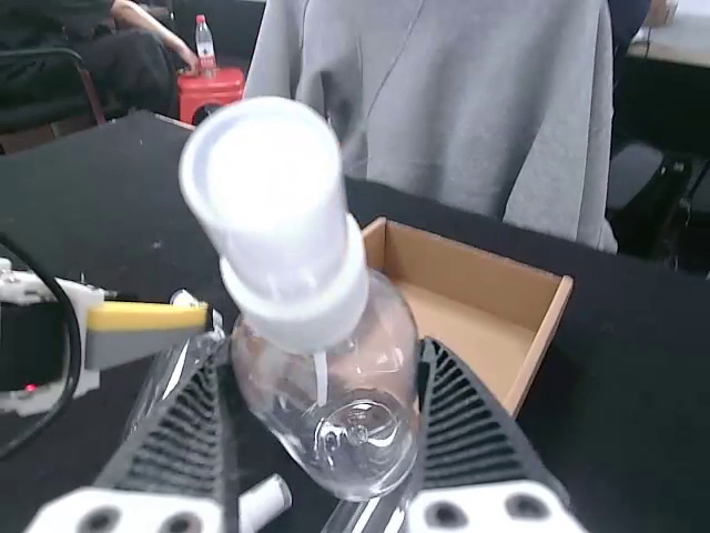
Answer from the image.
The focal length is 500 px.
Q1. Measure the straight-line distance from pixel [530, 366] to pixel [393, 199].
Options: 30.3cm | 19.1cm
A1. 30.3cm

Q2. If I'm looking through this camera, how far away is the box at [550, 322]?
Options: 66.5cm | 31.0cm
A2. 31.0cm

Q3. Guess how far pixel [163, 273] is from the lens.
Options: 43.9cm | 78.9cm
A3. 43.9cm

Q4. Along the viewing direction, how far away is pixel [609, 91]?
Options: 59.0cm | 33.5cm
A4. 59.0cm

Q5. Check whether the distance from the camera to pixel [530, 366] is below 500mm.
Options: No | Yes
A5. Yes

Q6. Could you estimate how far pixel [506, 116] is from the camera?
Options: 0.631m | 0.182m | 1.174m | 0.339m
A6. 0.631m

